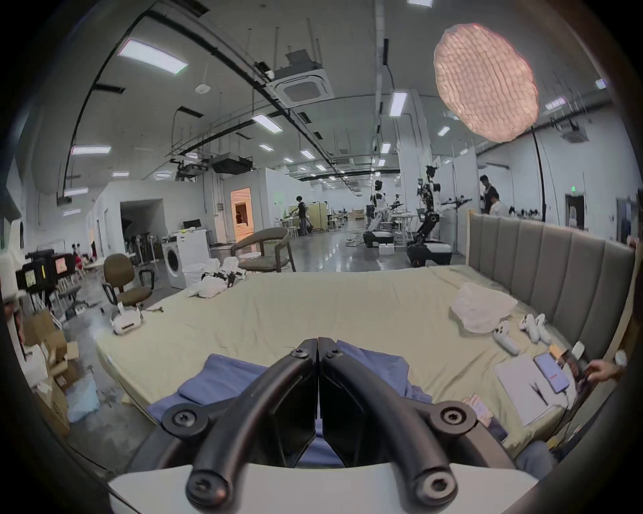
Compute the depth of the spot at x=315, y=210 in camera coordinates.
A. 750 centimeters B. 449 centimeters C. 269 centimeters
A
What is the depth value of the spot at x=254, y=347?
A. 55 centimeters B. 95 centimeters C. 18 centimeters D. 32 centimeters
A
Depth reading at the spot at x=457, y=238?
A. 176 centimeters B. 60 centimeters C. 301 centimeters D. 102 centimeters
C
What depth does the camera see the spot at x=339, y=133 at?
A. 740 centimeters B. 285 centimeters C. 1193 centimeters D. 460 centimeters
A
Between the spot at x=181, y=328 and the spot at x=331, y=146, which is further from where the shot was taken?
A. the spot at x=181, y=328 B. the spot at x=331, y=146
B
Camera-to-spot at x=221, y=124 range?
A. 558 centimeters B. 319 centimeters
A
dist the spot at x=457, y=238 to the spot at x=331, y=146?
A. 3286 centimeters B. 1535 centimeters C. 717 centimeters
C
